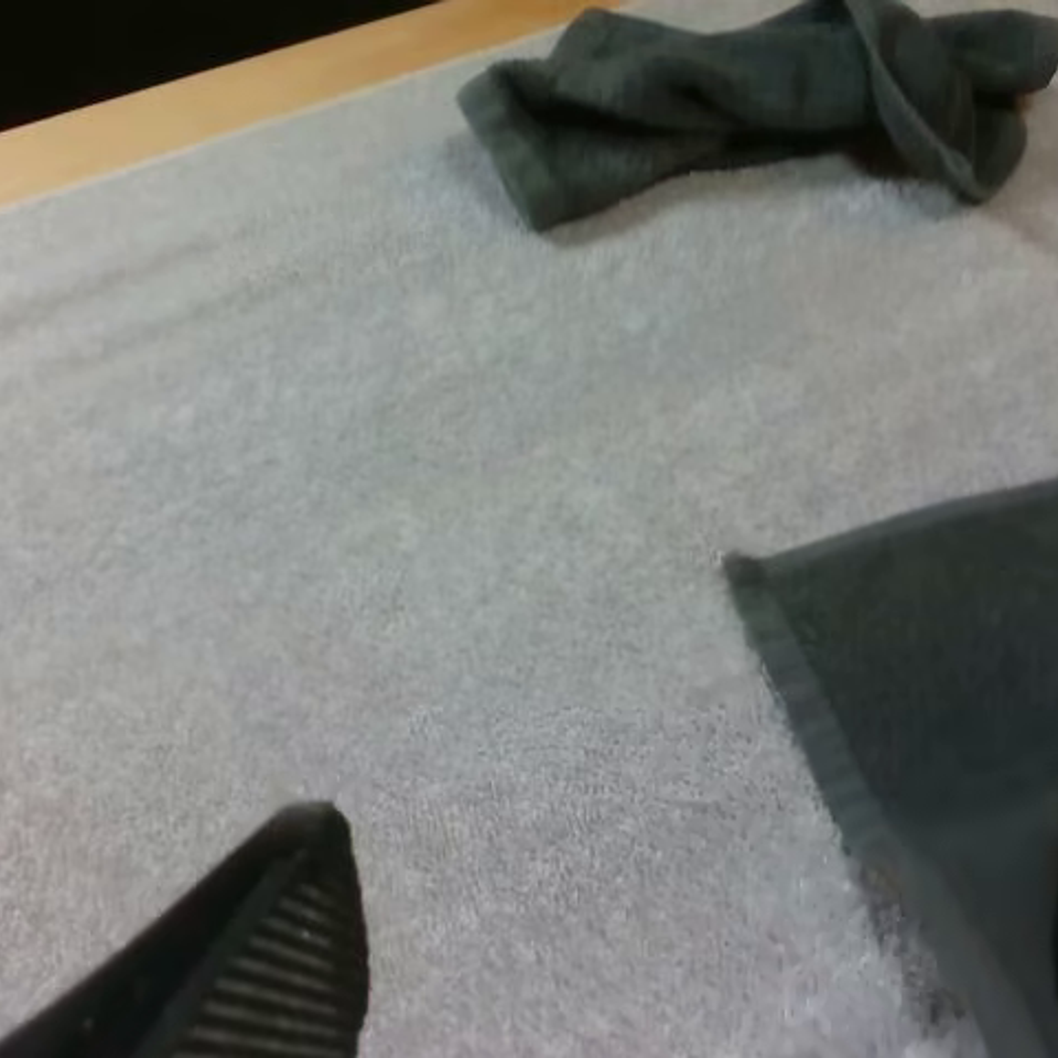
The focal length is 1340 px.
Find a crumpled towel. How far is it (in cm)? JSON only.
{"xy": [763, 100], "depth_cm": 57.5}
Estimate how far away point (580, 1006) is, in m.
0.361
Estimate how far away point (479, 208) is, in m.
0.576
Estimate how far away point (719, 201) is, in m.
0.585
